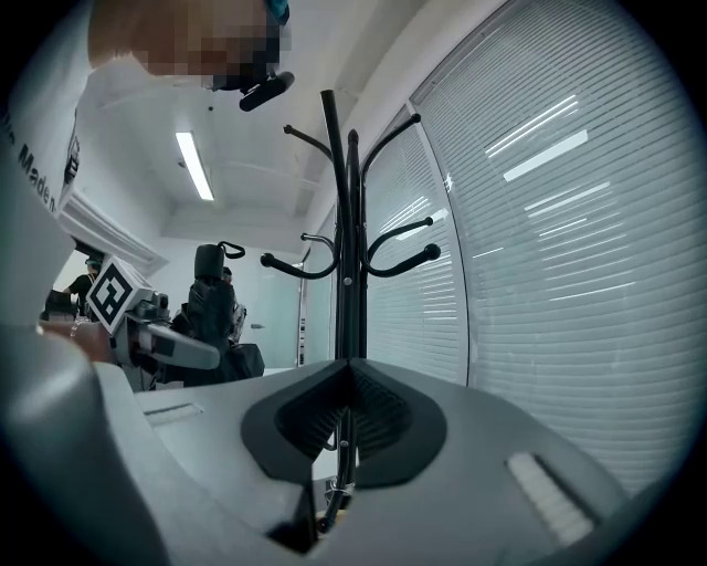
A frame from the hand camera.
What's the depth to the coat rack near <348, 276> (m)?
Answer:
Maybe 0.299 metres.
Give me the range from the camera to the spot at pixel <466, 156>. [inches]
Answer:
20.3 inches from the camera.
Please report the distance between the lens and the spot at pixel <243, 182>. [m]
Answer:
2.862 metres or so.
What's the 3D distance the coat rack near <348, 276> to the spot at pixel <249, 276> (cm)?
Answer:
392.5 centimetres
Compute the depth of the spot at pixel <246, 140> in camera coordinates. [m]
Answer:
Somewhere near 2.005 metres.
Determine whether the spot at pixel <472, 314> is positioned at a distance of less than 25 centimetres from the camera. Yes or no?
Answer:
No
